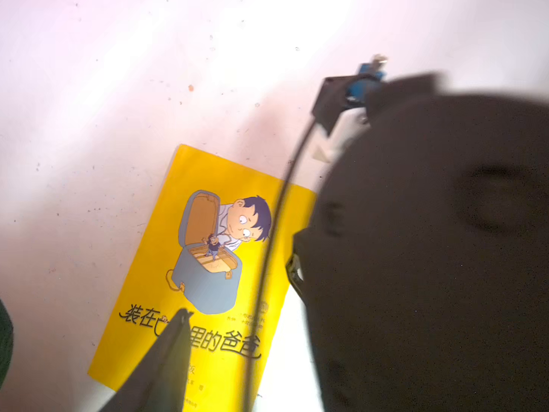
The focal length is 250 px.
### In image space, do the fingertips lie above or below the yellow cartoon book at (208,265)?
below

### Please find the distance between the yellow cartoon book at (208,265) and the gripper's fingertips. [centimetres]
15.3 cm

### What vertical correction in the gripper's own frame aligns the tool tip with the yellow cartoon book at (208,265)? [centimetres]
down: 8.8 cm

